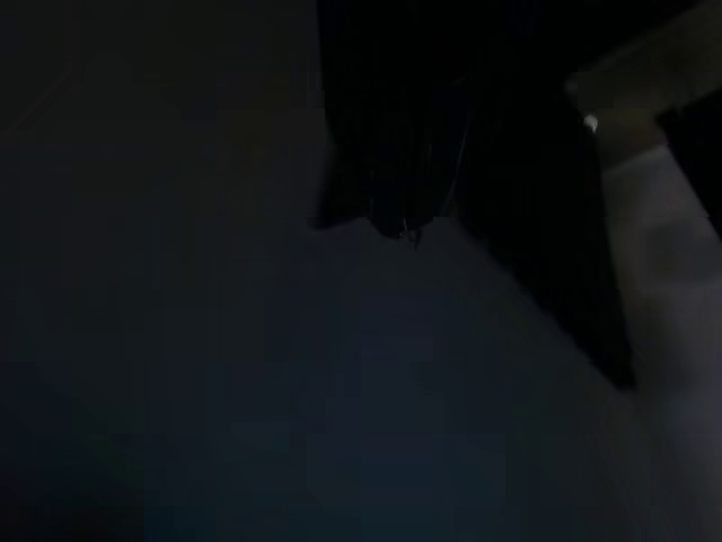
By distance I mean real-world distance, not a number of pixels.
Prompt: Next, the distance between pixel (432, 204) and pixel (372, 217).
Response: approx. 0.5 inches

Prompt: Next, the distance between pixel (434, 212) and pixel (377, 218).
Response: approx. 0.5 inches

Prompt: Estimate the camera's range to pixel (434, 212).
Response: approx. 3.5 inches

